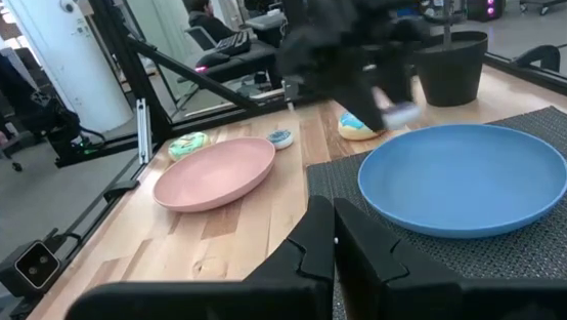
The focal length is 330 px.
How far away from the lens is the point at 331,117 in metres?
0.634

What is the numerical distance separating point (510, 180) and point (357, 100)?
185mm

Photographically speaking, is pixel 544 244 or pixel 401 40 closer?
pixel 544 244

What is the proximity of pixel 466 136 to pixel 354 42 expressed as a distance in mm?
222

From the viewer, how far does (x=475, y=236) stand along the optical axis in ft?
0.867

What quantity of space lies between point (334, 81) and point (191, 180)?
13.01 inches

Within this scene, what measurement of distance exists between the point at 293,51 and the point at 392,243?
0.218 meters

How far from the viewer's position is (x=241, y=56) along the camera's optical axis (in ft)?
3.906

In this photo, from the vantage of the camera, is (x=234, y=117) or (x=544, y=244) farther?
(x=234, y=117)

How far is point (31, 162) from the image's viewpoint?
344.5 cm

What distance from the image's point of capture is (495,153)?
366 millimetres

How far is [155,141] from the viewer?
76.9 cm

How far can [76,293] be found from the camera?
1.258 ft

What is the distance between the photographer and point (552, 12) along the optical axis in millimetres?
3425

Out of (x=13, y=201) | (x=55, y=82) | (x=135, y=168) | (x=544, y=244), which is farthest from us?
(x=55, y=82)

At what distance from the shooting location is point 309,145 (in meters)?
0.551

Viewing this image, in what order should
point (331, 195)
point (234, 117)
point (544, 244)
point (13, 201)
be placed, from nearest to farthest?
point (544, 244) → point (331, 195) → point (234, 117) → point (13, 201)

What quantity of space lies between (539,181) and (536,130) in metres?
0.136

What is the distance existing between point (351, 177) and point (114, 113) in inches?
142.27

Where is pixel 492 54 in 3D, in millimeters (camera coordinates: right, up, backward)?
(424, 213, -647)

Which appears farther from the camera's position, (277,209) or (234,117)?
(234,117)

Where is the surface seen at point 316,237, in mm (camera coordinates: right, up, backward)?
(8, -18, -77)

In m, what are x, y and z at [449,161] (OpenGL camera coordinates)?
(0.196, -0.002, -0.383)
